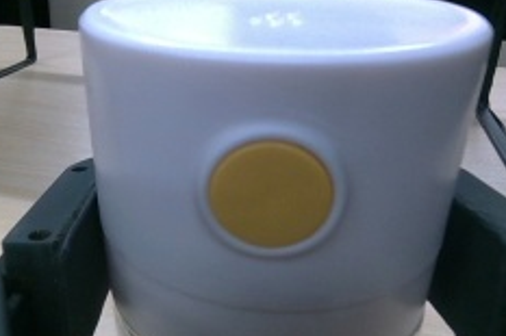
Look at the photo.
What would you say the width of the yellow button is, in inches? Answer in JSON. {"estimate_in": 0.6}
